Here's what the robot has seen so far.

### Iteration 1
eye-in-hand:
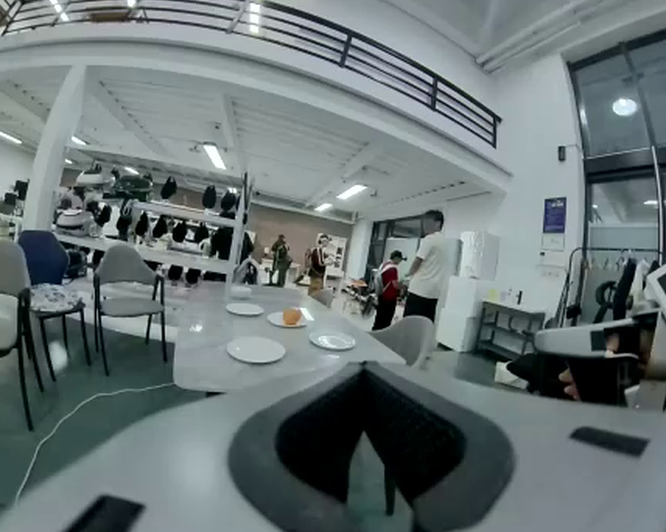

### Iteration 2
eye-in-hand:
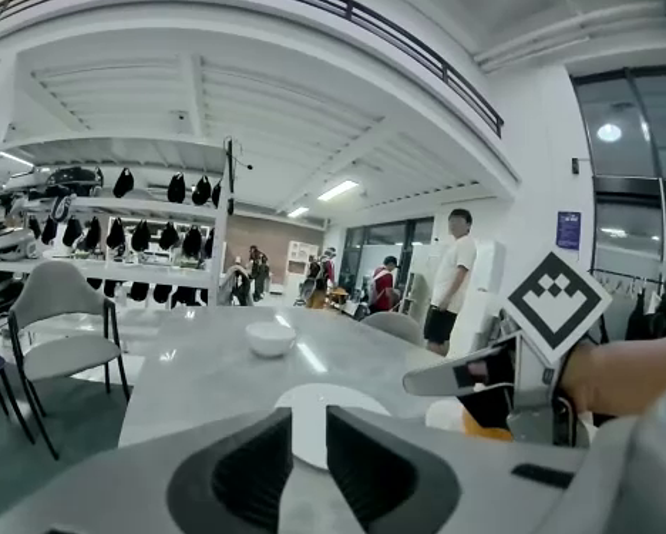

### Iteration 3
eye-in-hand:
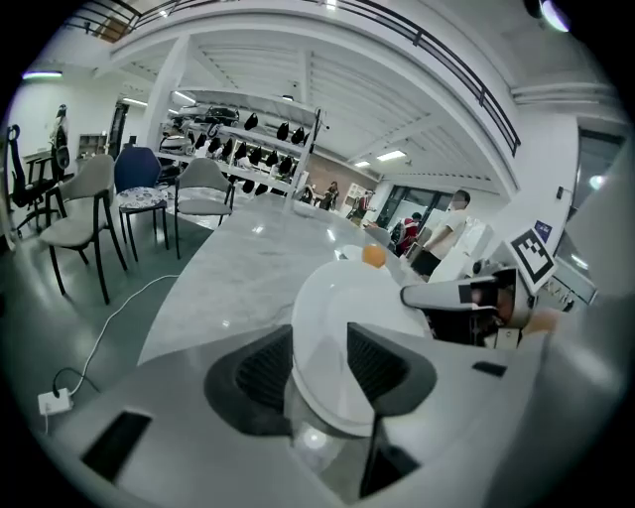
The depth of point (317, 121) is 1.17 meters.
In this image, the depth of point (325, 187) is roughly 5.41 meters.
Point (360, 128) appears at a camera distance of 2.96 meters.
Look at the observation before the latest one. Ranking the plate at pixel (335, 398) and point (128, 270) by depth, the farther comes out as point (128, 270).
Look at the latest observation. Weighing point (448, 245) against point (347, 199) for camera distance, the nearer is point (448, 245).
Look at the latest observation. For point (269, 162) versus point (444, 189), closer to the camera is point (269, 162).
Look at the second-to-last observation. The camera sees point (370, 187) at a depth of 4.28 meters.
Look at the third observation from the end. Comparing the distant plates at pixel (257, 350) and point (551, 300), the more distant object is point (551, 300).
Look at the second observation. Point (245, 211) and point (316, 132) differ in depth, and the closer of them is point (316, 132).
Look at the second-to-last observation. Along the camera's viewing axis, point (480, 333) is 2.37 meters out.
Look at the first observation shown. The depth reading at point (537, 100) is 2.21 meters.
